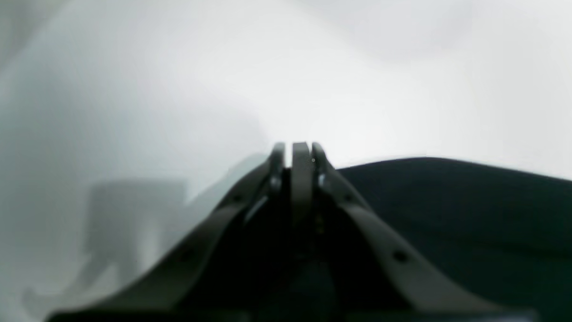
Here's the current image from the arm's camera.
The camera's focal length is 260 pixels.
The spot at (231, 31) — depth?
About 14.6 cm
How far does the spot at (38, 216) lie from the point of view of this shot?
About 13.9 cm
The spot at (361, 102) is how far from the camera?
About 14.2 cm
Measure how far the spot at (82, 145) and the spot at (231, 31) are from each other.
About 10.2 cm
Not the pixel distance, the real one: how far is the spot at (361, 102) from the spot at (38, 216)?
About 18.3 cm
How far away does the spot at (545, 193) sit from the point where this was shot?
About 13.3 cm
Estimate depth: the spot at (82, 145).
About 14.2 cm
